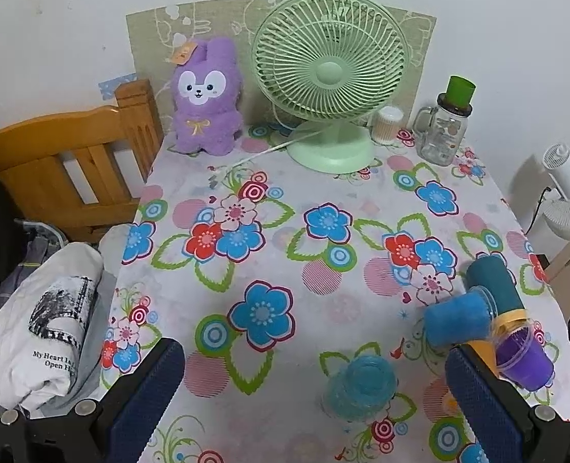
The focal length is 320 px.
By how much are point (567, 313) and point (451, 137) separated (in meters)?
1.264

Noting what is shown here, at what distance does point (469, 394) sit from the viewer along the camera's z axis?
78mm

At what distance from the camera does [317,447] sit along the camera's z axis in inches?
11.15

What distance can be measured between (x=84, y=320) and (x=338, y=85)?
590 mm

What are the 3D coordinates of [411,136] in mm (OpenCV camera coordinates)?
(284, -222, 658)

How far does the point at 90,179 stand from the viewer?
0.684 metres

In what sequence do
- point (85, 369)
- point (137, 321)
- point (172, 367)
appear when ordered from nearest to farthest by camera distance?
point (172, 367)
point (137, 321)
point (85, 369)

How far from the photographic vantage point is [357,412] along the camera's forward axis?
0.877ft

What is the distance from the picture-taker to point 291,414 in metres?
0.309

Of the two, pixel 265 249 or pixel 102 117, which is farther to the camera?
pixel 102 117

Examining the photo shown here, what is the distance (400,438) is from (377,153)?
51.3 centimetres

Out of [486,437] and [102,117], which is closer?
[486,437]

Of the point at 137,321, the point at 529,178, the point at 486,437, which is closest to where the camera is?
the point at 486,437

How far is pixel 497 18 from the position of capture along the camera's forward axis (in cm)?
43.9

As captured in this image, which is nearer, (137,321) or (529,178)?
(137,321)

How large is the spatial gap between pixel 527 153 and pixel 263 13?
822mm

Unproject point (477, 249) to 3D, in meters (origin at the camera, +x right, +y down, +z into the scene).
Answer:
(0.319, 0.026, 0.453)

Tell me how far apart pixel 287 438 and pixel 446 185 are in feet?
1.702

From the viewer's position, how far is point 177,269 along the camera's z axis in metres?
0.432

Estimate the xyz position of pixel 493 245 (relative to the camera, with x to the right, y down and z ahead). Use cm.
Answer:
(35.9, 2.0, 45.9)

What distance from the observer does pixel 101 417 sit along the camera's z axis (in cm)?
6.3

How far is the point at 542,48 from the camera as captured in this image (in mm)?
467

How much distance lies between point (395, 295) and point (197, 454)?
32.5 cm
